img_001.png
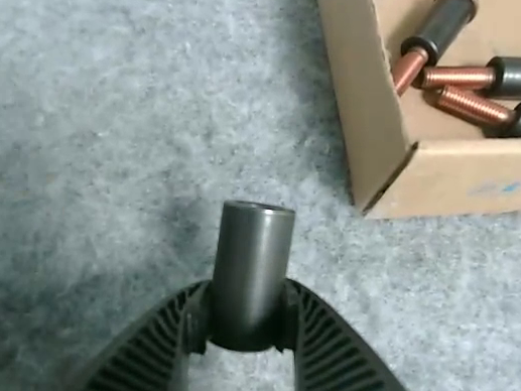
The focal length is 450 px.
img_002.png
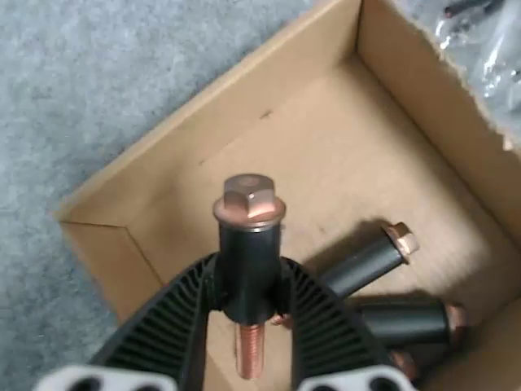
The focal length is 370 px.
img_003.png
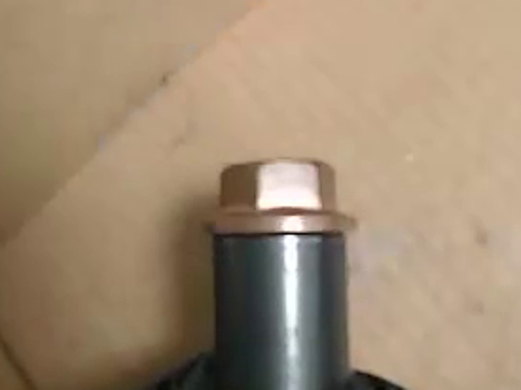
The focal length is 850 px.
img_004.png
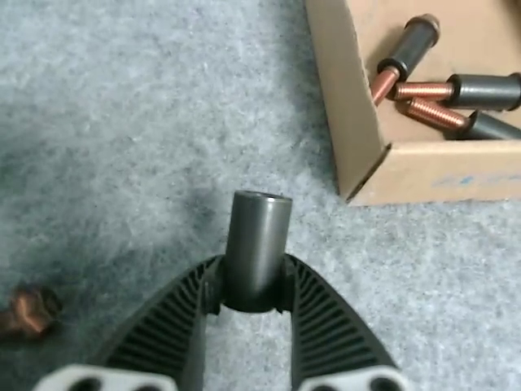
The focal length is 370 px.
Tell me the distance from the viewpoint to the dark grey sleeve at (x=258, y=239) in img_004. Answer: 11.4 cm.
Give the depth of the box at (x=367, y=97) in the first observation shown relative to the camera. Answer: 16.0 cm.
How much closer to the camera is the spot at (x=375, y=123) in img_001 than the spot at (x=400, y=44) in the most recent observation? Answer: 4.8 cm.
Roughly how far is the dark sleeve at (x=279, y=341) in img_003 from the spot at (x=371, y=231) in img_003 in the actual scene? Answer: 3.9 cm.
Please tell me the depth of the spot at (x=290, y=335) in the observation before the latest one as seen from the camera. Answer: 11.0 cm.
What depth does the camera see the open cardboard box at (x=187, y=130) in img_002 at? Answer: 15.6 cm.
